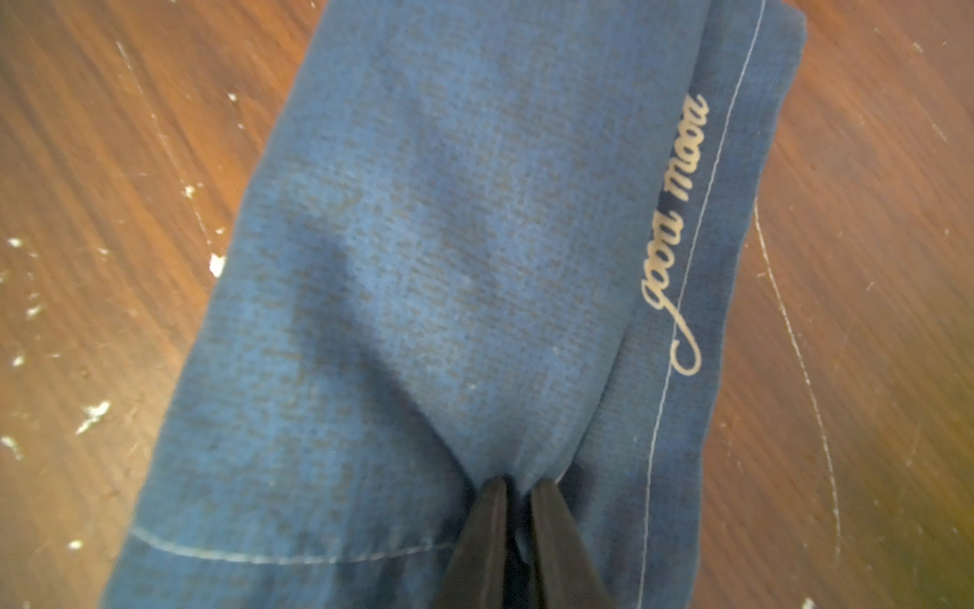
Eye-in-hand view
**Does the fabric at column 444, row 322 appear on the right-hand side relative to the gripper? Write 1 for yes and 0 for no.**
0

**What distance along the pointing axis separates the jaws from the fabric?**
around 0.7 cm

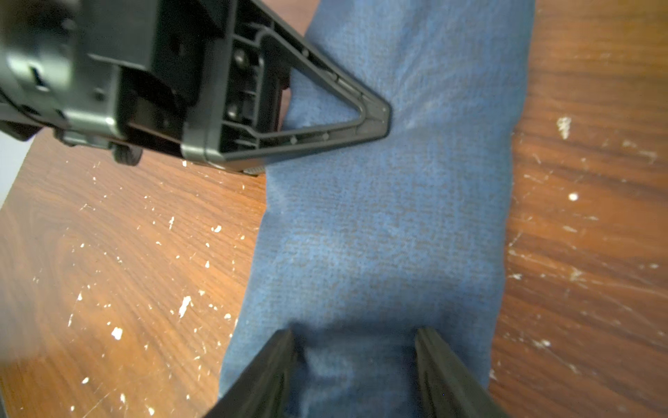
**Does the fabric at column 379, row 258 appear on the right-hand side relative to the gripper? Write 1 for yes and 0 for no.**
1

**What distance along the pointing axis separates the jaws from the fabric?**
around 1.4 cm

